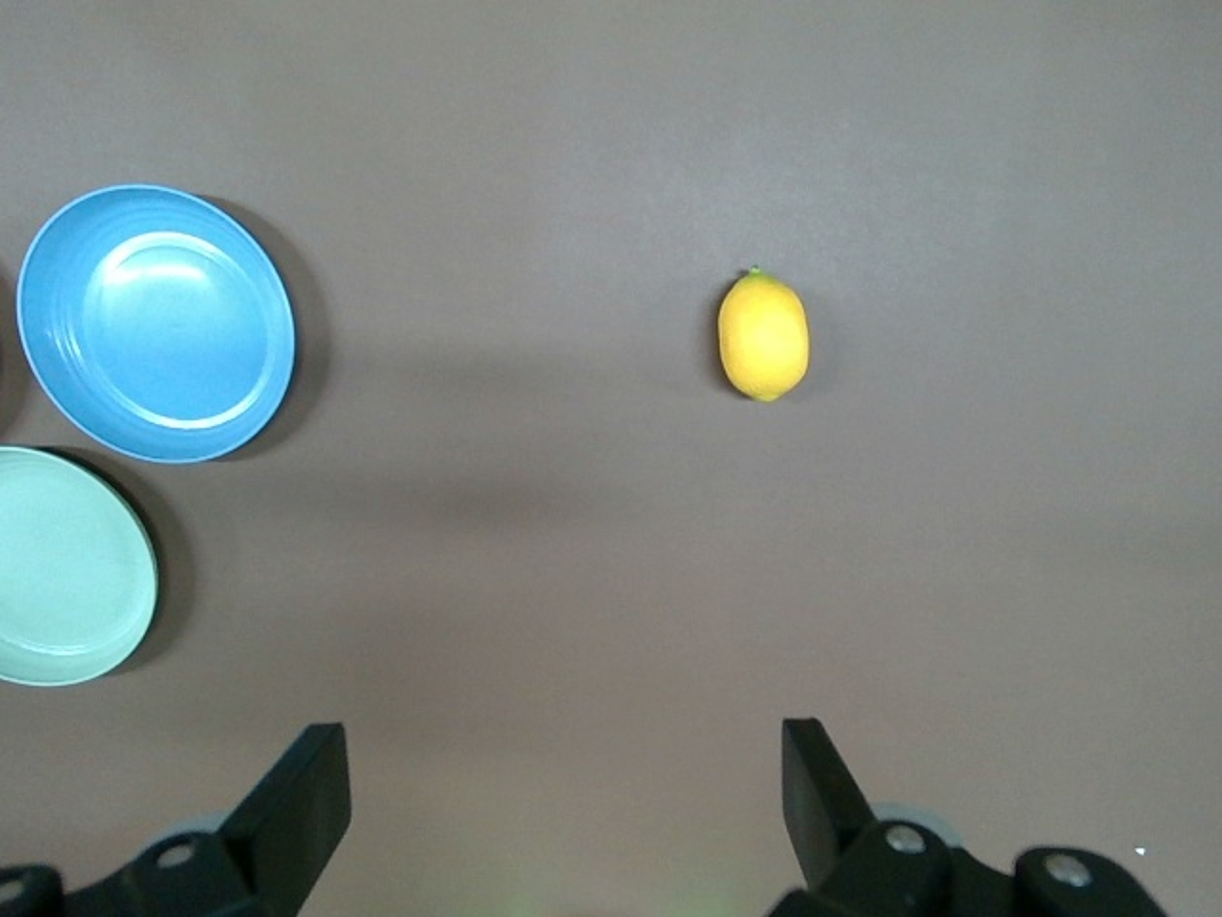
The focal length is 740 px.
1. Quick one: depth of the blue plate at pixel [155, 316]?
From where the picture was taken, the blue plate at pixel [155, 316] is about 54.4 cm away.
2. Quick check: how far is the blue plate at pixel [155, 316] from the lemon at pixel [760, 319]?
Between the blue plate at pixel [155, 316] and the lemon at pixel [760, 319], the distance is 44.2 cm.
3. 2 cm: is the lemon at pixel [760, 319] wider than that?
yes
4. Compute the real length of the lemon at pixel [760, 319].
In real life, the lemon at pixel [760, 319] is about 8.6 cm long.
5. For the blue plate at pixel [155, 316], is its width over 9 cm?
yes
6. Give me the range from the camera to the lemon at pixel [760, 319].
The lemon at pixel [760, 319] lies at roughly 49.1 cm from the camera.
